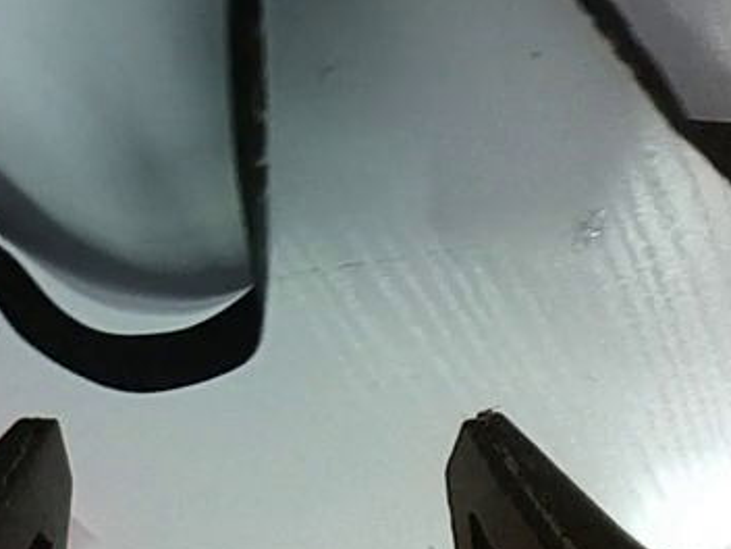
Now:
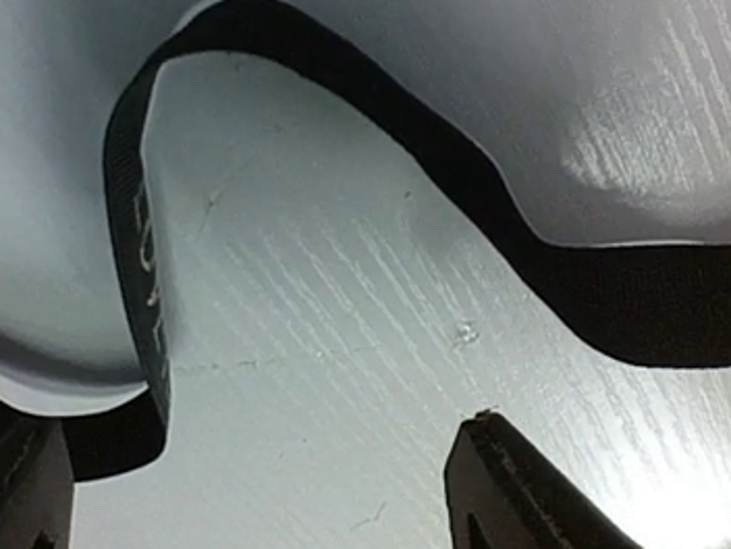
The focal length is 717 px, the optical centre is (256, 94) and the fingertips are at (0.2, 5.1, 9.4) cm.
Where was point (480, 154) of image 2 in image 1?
[617, 8]
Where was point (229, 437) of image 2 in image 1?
[323, 361]
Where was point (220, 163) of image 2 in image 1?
[343, 20]
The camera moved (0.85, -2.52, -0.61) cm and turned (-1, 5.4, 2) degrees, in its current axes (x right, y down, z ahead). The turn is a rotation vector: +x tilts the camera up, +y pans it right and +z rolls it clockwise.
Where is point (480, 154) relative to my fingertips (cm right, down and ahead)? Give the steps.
Match in image 1: (617, 8)
Lens distortion: large, but it mostly cancels out here
Without the rotation = (617, 8) rotated by (1, -5.4, -2) degrees = (533, -12)
Disparity in y = -12 - 154 = -166 px
Pixels from centre = -12 - 94 = -106 px
Depth = (focal length · move down - pixels from centre · move ahead) / disparity = (717 · (-2.52) - (-106) · (-0.61)) / (-166) = (-1806.84 - 64.66) / (-166) = -1871.5 / (-166) = 11.3 cm
Right of the camera ≈ 3.7 cm
Down from the camera ≈ 1.0 cm
Offset = (right, down, depth) - fingertips = (3.7, 1.0, 11.3) - (0.2, 5.1, 9.4) = (3.5, -4.1, 1.9) cm
If I closed now, would that point be between the fingertips? no
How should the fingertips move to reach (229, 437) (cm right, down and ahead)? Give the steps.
Match in image 1: (323, 361)
Lens distortion: too large to triangulate
Depth by eye ≈ 15.1 cm
Right of the camera ≈ -0.6 cm
Down from the camera ≈ 7.8 cm
Offset = (right, down, depth) - fingertips = (-0.6, 7.8, 15.1) - (0.2, 5.1, 9.4) = (-0.8, 2.7, 5.7) cm
If I closed now, would that point be between the fingertips? no
